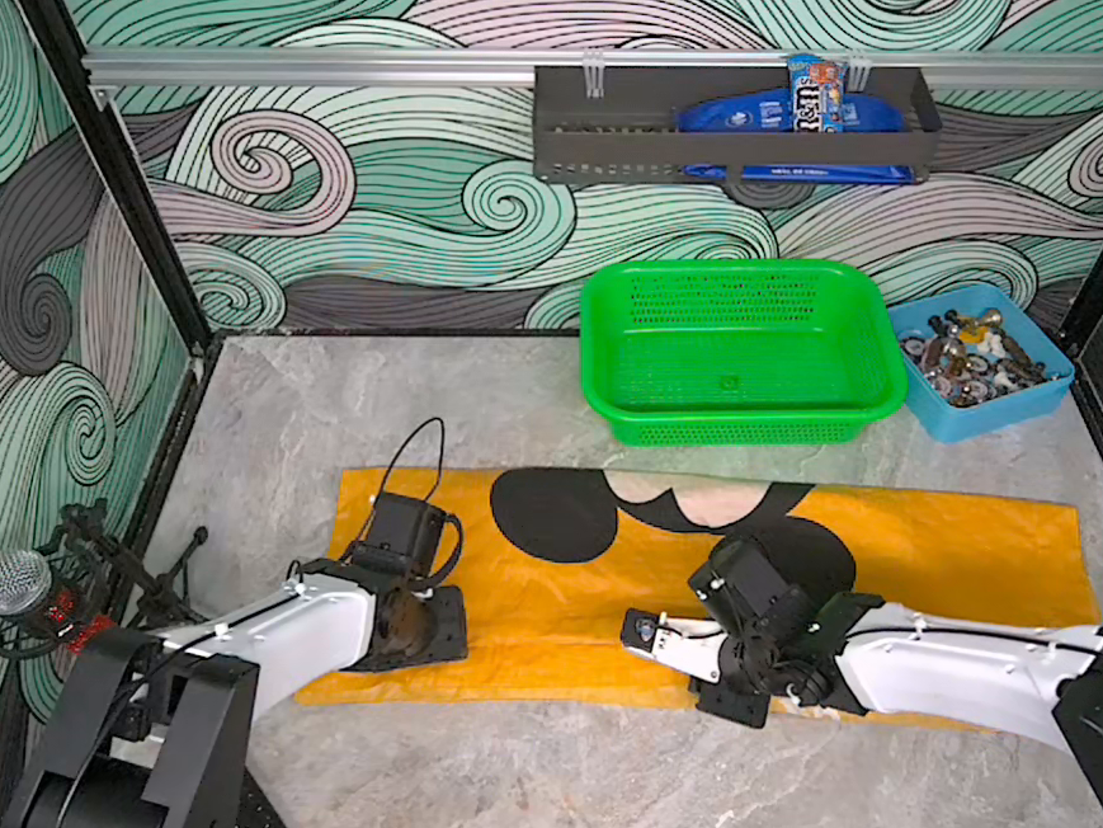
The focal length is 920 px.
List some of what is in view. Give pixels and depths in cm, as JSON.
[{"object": "blue snack packet", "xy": [818, 97], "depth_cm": 91.5}, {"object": "blue bin of small parts", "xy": [976, 361], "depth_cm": 119.9}]
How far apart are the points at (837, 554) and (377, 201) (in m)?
0.689
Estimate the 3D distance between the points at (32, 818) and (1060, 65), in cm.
109.0
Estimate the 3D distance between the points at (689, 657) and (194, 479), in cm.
64.0
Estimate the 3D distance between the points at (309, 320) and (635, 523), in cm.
55.2
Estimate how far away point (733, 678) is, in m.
0.792
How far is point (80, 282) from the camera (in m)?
1.006
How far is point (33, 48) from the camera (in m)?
0.931
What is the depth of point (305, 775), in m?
0.863
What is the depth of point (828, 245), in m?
1.180
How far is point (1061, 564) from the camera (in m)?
1.003
